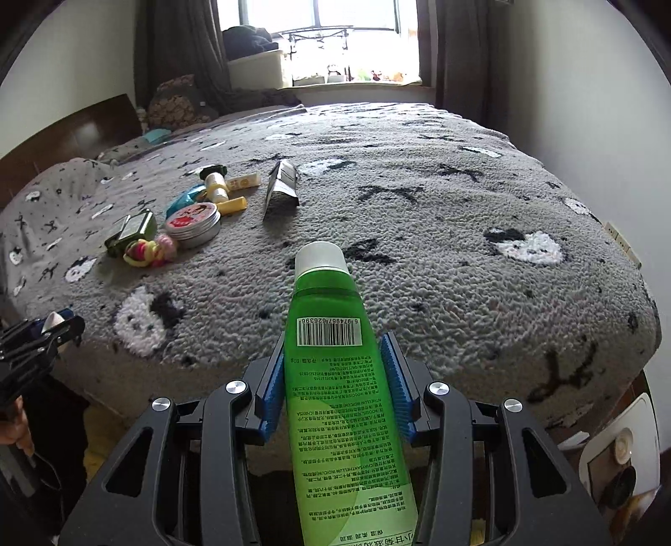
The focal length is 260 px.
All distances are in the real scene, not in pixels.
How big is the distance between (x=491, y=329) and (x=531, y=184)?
34.0 cm

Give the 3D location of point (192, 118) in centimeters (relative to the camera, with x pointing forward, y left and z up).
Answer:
(132.2, 96.9, 107.4)

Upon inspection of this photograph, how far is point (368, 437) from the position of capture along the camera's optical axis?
7.4 cm

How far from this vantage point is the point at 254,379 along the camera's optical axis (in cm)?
8.2

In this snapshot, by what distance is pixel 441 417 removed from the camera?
0.063 meters

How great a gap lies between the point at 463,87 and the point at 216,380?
1.837m

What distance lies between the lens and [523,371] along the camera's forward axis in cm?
13.0

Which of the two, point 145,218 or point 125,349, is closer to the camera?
point 125,349

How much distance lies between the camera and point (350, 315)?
106 millimetres

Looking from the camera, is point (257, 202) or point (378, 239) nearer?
point (378, 239)

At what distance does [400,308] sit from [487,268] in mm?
88

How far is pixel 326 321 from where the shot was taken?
0.338 feet

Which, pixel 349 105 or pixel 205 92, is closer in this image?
pixel 349 105

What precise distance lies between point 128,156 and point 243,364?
1420 mm

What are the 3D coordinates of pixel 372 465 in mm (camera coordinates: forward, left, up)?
(67, -12, -61)

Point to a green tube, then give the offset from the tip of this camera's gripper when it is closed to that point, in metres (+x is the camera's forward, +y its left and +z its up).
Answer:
(331, 377), offset (-0.040, 0.002, 0.000)

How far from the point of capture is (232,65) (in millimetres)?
1228

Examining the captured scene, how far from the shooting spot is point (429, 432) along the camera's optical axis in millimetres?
61
